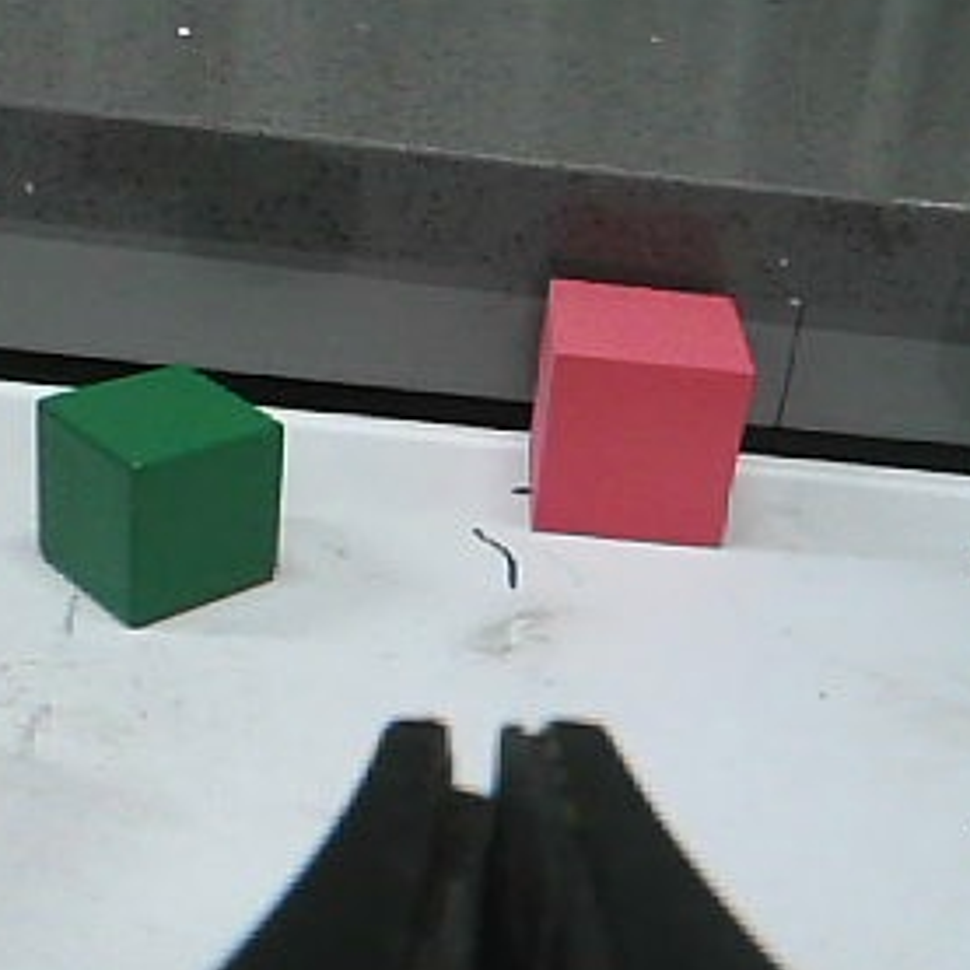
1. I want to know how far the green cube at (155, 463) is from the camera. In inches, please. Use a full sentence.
The distance between the camera and the green cube at (155, 463) comes out to 17.2 in.
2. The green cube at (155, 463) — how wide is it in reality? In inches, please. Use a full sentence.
The physical width of the green cube at (155, 463) comes out to 2.5 in.
